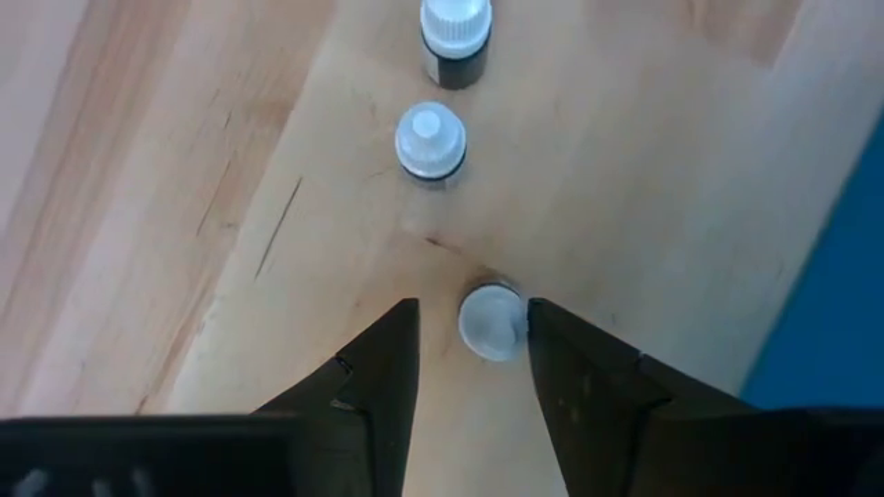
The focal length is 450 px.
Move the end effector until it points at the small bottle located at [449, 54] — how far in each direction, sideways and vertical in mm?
Left by 8mm, up by 62mm
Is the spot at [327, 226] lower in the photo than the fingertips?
No
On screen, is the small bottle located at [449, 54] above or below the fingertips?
Above
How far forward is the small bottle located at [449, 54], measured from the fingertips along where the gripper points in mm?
28mm
